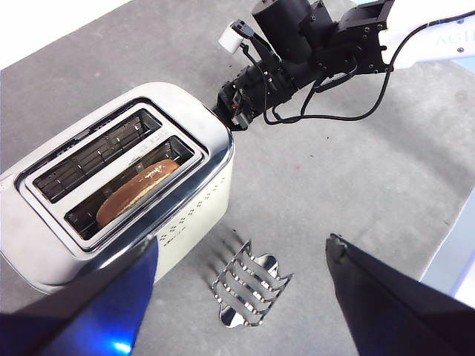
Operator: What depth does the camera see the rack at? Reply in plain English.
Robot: It's 48.2 cm away.
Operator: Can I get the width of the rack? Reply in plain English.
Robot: Maybe 8.7 cm.
